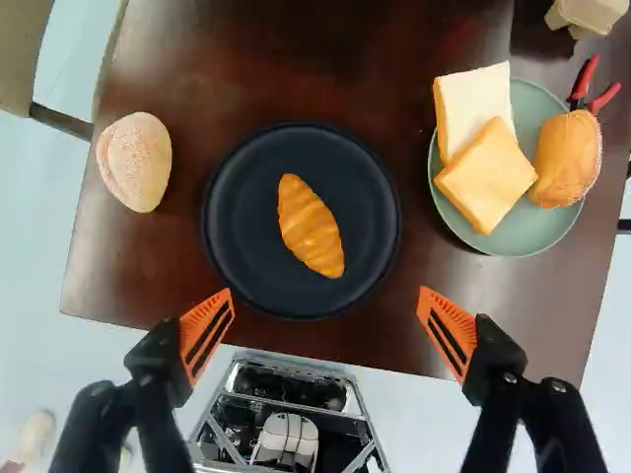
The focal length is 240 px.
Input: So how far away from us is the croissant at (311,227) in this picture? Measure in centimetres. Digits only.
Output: 27.7
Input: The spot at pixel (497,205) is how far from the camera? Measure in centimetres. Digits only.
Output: 32.3
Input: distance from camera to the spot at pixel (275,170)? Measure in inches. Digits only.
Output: 12.3
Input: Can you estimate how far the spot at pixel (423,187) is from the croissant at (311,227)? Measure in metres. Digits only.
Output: 0.181
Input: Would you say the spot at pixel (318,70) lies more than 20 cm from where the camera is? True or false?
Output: true
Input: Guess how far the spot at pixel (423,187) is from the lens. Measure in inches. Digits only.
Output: 13.3
